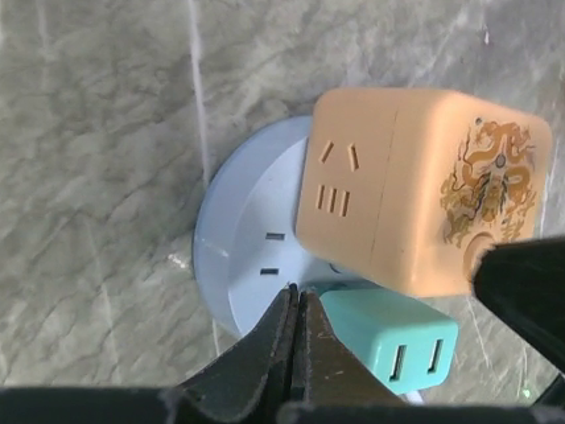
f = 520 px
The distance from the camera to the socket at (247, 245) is 17.3 centimetres.
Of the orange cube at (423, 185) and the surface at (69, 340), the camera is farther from the surface at (69, 340).
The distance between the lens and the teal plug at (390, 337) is 15.4 centimetres.
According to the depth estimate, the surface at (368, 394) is 7.6 centimetres from the camera.
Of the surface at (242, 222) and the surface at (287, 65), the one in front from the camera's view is the surface at (242, 222).
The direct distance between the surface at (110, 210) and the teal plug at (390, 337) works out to 10.1 centimetres.
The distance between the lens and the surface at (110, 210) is 17.7 centimetres.
